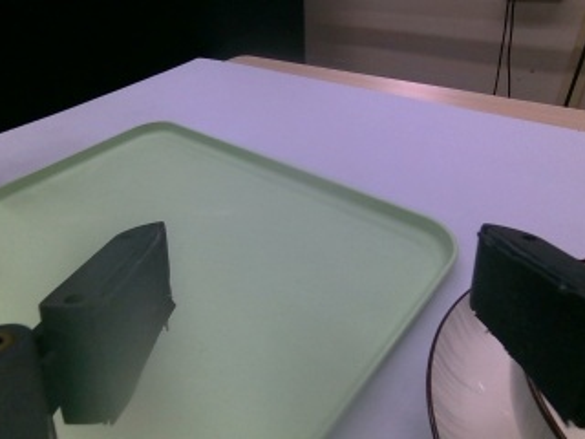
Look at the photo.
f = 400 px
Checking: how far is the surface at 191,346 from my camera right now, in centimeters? 22.6 cm
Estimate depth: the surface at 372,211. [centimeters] 30.6 cm
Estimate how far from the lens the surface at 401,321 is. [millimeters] 224 mm
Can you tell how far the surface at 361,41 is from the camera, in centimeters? 168.7 cm
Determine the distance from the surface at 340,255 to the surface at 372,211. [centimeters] 5.2 cm
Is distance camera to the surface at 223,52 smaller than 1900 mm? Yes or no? yes
